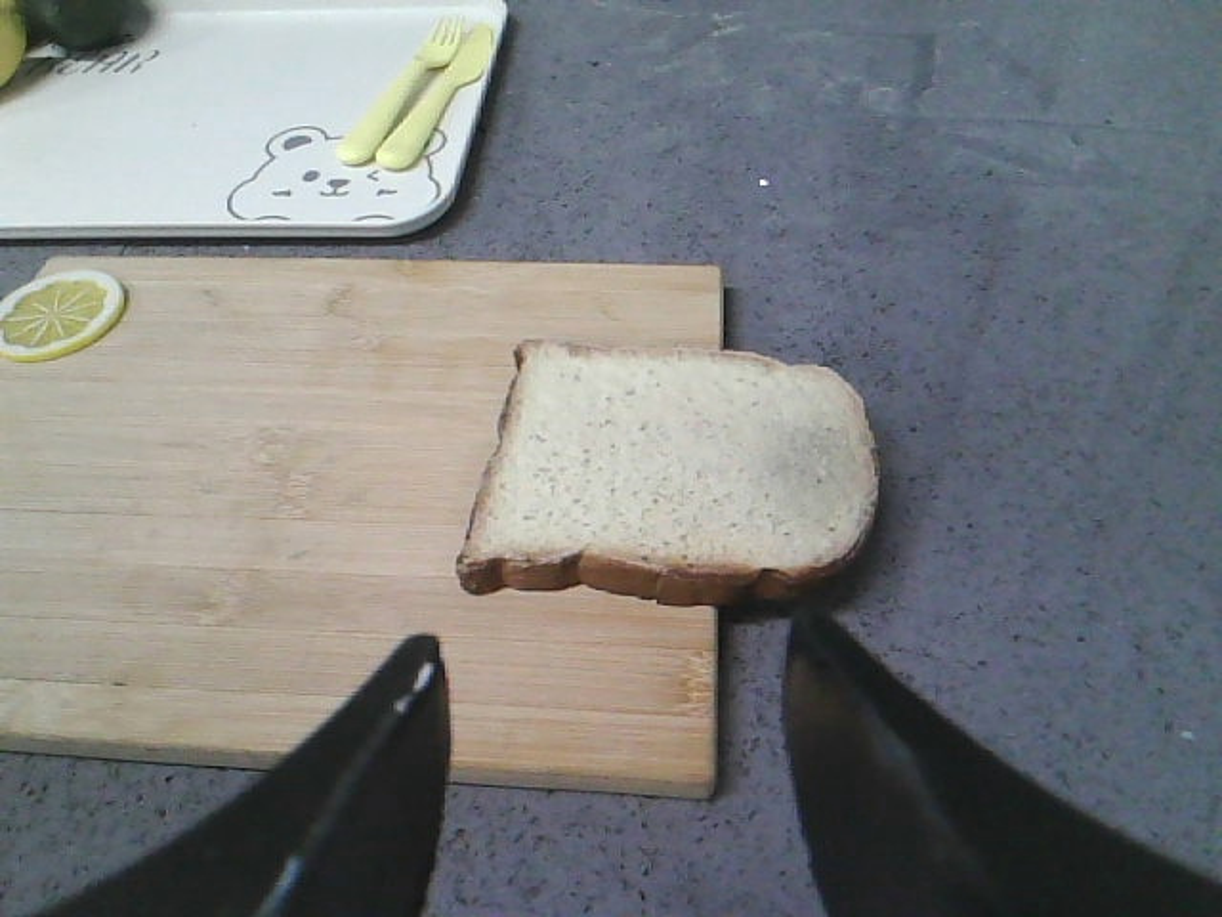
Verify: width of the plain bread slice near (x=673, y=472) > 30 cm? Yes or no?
No
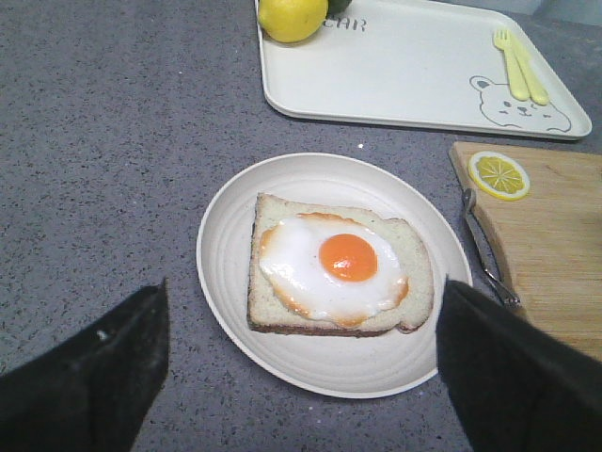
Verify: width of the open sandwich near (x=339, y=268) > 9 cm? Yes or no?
Yes
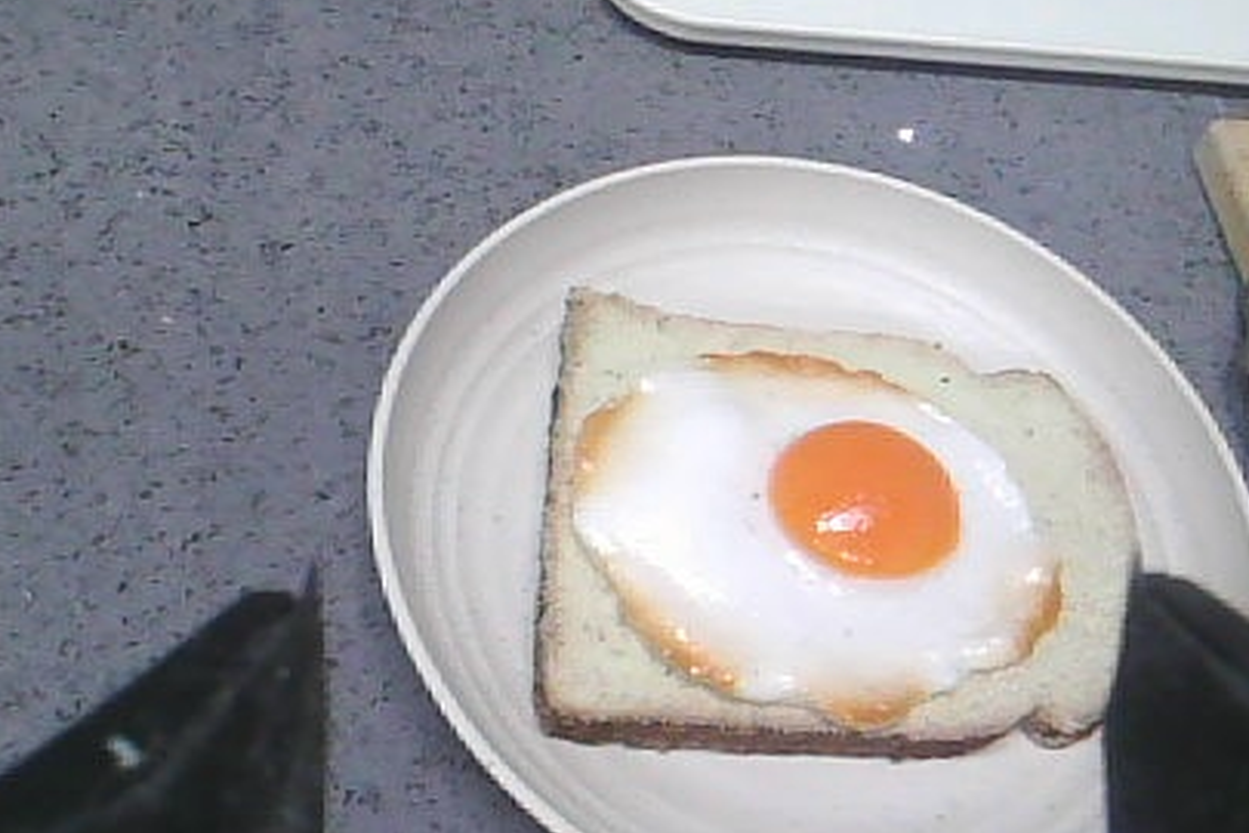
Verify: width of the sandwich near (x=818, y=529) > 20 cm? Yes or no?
No
